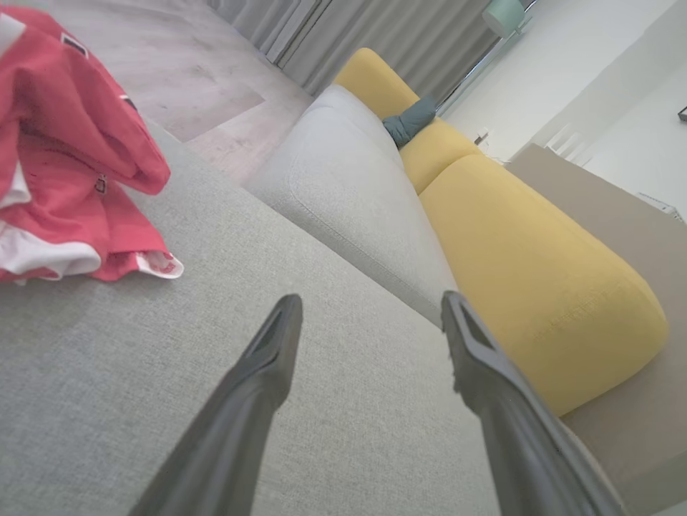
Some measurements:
Where along the depth axis is the garment at column 33, row 158, counting from the camera (metres)? A rough figure will do. Answer in a sentence.
The camera is separated from the garment at column 33, row 158 by 0.20 m.
What's the z-distance of the spot at pixel column 31, row 18 from the camera (metres)? A rough figure will do. Answer in a sentence.
The depth of the spot at pixel column 31, row 18 is 0.20 m.
What is the true 3D distance from the garment at column 33, row 158 to the spot at pixel column 464, row 175 (metres)? A rough figure will do. Answer in a sentence.
The garment at column 33, row 158 and the spot at pixel column 464, row 175 are 1.45 m apart.
How far does the camera sit from the spot at pixel column 139, row 90 (metres)? A rough figure will do. Answer in a sentence.
The camera is separated from the spot at pixel column 139, row 90 by 1.25 m.
Estimate how far from the lens the spot at pixel column 672, row 392 is. (Unit: metres) A rough figure will do. Answer in a sentence.
The spot at pixel column 672, row 392 is at a depth of 0.68 m.
Based on this photo, what's the distance between the spot at pixel column 672, row 392 and the spot at pixel column 31, row 18 (metres)? A rough figure will do. Answer in a sentence.
The distance from the spot at pixel column 672, row 392 to the spot at pixel column 31, row 18 is 1.10 m.
